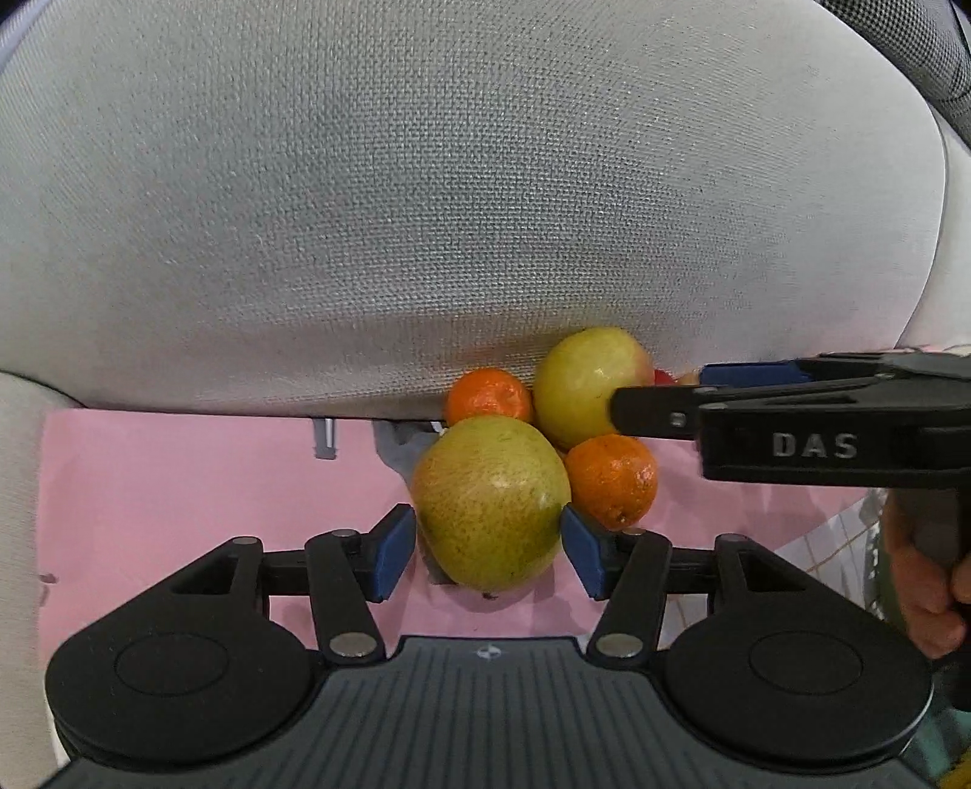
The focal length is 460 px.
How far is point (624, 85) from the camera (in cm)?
16.1
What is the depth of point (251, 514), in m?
0.178
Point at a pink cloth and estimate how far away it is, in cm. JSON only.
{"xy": [139, 494], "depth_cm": 16.7}
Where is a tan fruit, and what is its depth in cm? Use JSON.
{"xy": [490, 488], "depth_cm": 14.1}
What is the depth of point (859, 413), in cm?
7.2
